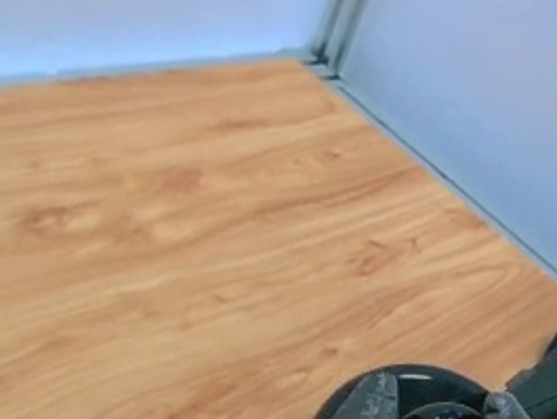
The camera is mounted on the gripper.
Query: Need depth of the point at column 385, row 106 from the camera.
A. 95.3 cm B. 153.5 cm C. 59.2 cm D. 247.2 cm
Result: A
Query: how far away is the point at column 427, row 386 from the camera in this shot
A. 16.7 cm B. 11.9 cm C. 23.6 cm
Result: A
Query: Looking at this photo, is the point at column 274, row 266 or the point at column 305, row 97 farther from where the picture was taken?
A. the point at column 274, row 266 B. the point at column 305, row 97
Result: B
